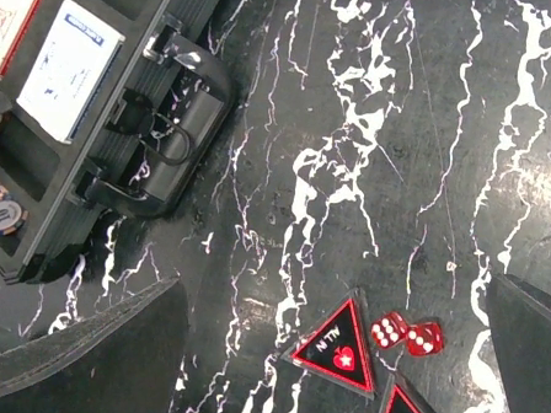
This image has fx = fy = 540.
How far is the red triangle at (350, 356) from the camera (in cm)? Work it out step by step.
Actual size ≈ 5.0 cm
Edge pixels: (321, 324), (373, 382)
Size in pixels = √((373 − 321)² + (382 − 324)²) = 78 px
Distance = focal length × actual size ÷ size in pixels = 540 × 5.0 ÷ 78 = 34.6 cm
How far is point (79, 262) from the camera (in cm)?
45.2
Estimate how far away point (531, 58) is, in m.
0.319
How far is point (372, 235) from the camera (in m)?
0.349
